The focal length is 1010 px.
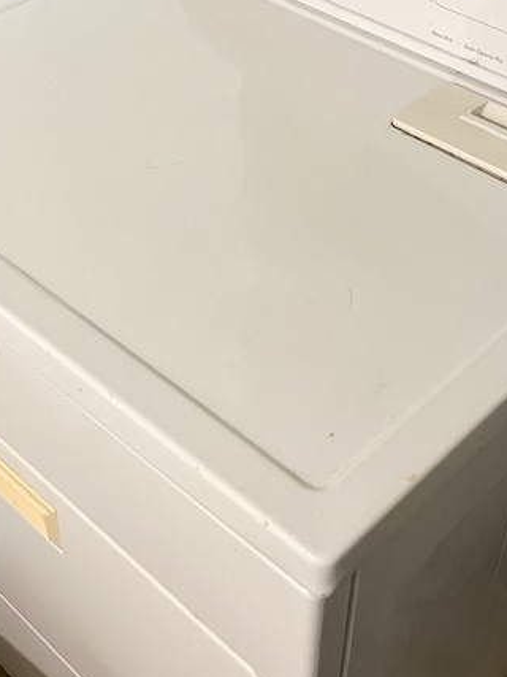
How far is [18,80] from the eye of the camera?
88 centimetres

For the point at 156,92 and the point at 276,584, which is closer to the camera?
the point at 276,584

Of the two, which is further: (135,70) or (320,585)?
(135,70)

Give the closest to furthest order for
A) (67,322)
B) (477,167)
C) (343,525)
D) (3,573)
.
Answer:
(343,525) → (67,322) → (477,167) → (3,573)

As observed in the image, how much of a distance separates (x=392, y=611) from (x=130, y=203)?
346 millimetres

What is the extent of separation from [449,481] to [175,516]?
6.7 inches

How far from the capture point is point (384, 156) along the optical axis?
0.81 m

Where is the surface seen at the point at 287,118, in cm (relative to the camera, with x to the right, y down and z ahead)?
(3, -19, 84)

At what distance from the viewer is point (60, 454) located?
73 cm

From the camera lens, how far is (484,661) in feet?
3.40

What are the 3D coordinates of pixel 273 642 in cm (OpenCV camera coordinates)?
(1, 19, 63)

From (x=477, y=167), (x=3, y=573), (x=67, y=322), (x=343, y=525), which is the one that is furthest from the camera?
(x=3, y=573)

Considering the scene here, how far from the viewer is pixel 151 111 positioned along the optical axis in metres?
0.85

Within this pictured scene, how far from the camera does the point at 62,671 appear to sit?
108 centimetres

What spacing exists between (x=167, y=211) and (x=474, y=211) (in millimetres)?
230

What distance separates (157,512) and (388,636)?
19cm

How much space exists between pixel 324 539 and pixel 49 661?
26.1 inches

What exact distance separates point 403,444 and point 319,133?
33 cm

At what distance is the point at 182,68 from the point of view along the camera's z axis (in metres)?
0.90

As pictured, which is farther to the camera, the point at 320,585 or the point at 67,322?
the point at 67,322

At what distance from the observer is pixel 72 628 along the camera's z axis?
3.11ft

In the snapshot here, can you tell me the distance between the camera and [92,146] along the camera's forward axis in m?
0.81

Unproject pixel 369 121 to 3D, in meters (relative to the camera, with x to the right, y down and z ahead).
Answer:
(0.10, -0.18, 0.85)
